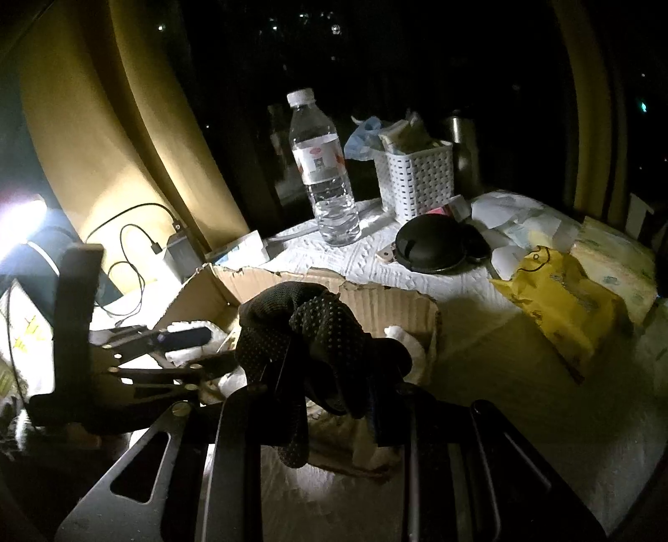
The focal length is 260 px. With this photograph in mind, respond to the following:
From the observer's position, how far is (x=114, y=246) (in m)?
0.33

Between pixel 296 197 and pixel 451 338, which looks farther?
pixel 296 197

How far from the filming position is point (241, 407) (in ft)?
0.21

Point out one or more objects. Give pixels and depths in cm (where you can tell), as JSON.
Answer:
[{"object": "yellow packet", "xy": [564, 300]}, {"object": "black dotted glove", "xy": [317, 334], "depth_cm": 10.6}]

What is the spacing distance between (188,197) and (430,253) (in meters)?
0.34

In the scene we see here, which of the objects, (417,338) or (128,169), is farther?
(128,169)

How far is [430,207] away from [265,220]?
29.1cm

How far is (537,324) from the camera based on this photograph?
17.1 cm

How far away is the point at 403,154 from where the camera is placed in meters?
0.30

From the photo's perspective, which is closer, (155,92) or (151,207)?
(155,92)

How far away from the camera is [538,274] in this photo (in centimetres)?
17.5

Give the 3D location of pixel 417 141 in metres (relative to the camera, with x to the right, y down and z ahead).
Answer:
(0.121, -0.182, 0.311)

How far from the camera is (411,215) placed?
13.97 inches

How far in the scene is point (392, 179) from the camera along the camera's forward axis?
1.142 feet

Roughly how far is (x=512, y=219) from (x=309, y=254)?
287mm

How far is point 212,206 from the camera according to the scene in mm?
360

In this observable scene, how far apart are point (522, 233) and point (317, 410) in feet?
0.99

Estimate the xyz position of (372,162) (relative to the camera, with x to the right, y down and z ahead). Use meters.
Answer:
(0.080, -0.210, 0.455)
